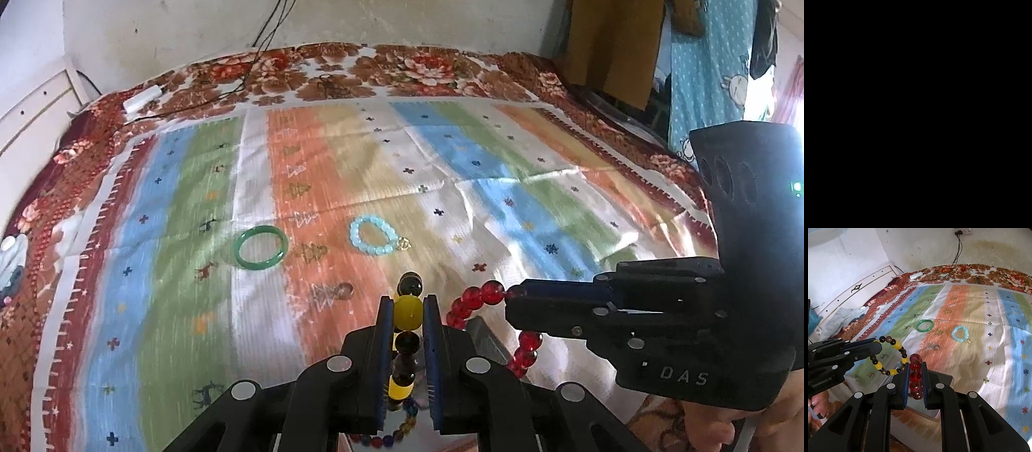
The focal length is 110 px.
Operator: Range to the striped bedspread at (977,334)? A rough figure will do.
Robot: 32 cm
Operator: Point (957,373) is how far from the camera? A rough figure will do.
Robot: 26 cm
Operator: Tell me which of point (948,298) and point (982,345) sits nearer to the lens.
Robot: point (982,345)
Operator: What is the depth value of point (936,381)? A rough figure will do.
Robot: 9 cm
Operator: Distance of point (834,337) from the lens? A rough figure will do.
Robot: 59 cm
Operator: For this image, determine the depth of point (857,291). A rough figure will do.
Robot: 85 cm
